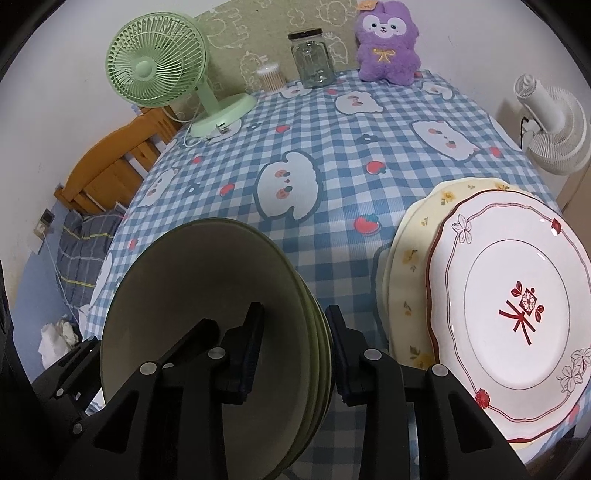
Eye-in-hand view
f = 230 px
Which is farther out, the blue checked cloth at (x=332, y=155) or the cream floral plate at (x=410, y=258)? The blue checked cloth is further.
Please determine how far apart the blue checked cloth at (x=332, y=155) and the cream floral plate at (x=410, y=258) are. roughly 18.0 cm
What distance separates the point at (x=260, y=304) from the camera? Looks like 11.0 cm.
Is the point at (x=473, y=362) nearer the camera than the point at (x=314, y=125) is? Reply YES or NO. YES
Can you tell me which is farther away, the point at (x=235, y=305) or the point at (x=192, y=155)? The farther one is the point at (x=192, y=155).
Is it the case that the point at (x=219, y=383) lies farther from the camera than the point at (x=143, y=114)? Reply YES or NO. NO
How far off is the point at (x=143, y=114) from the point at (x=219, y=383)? Just about 75.6 cm.
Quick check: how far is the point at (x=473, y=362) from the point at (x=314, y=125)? Around 34.5 cm.
